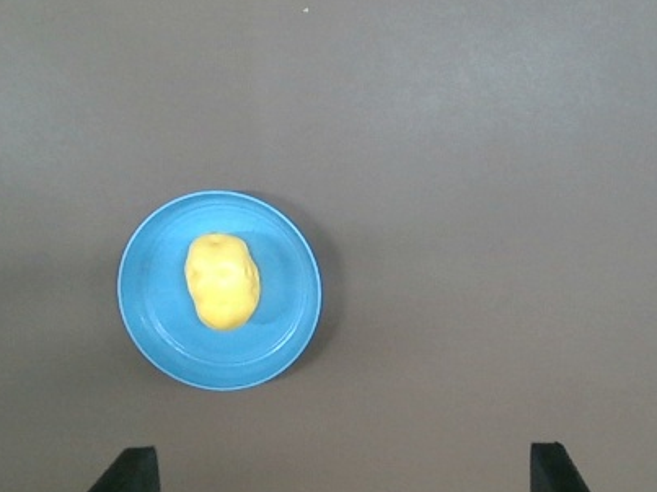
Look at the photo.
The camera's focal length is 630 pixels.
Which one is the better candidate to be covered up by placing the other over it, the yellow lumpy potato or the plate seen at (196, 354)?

the yellow lumpy potato

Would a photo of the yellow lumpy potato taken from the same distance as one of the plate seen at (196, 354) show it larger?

no

